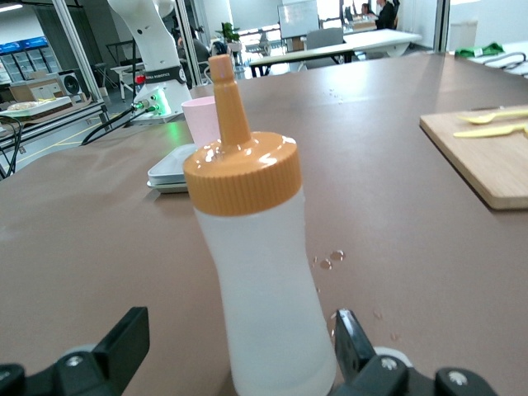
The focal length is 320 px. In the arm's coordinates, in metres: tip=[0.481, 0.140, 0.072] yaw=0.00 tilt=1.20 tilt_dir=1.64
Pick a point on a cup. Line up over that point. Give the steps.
Cup: at (199, 110)
Spot straight below the gripper: (245, 315)
Error right in the image ~ -0.081 m
Error up in the image ~ 0.370 m
Image right, in the arm's axes = (cos(yaw), sin(yaw)) = (cos(0.00), sin(0.00)) = (1.000, 0.000)
Image up, in the arm's axes = (-sin(yaw), cos(yaw)) = (0.000, 1.000)
Move = error right * image right + error up * image up = -0.081 * (1.000, 0.000) + 0.370 * (0.000, 1.000) = (-0.081, 0.370) m
Goal = tip + move = (0.481, 0.140) + (-0.081, 0.370) = (0.400, 0.510) m
Distance to move = sqrt((-0.081)**2 + 0.370**2) = 0.379 m
Lined up before moving (within 0.02 m)? 0.379 >= 0.02, so no
